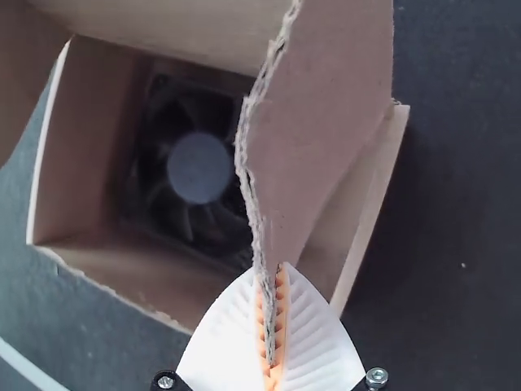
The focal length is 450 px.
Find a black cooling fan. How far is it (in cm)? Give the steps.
Pixel: (192, 201)
Endpoints: (183, 83), (197, 251)
Size in pixels = √((197 - 183)² + (251 - 83)²) = 169 px
Physical size ≈ 10.2 cm
Distance from the camera = focal length · physical size / size in pixels = 450 · 10.2 / 169 = 27.2 cm
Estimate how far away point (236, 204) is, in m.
0.26
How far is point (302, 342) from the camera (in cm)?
11.7
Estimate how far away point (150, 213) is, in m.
0.27
